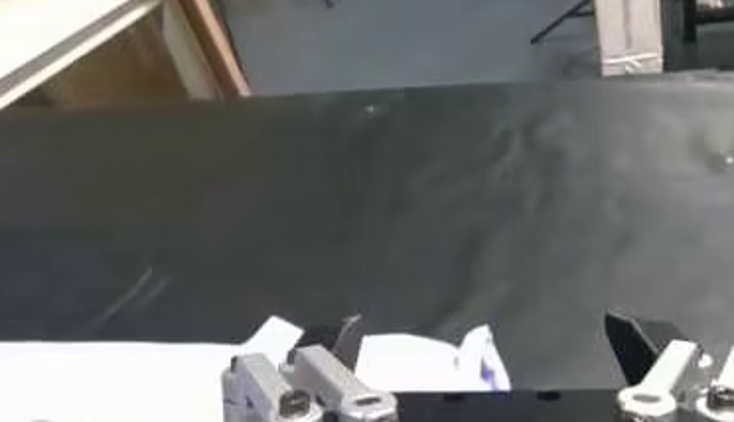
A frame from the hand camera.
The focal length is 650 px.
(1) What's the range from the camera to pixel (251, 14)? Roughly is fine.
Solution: The depth is 3.48 metres.
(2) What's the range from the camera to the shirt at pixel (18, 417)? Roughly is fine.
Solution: The depth is 0.37 metres.
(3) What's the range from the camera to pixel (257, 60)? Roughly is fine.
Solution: The depth is 2.99 metres.
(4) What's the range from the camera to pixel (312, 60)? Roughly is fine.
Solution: The depth is 2.83 metres.
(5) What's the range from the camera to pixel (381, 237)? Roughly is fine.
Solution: The depth is 0.42 metres.
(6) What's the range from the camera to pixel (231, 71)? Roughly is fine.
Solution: The depth is 1.28 metres.
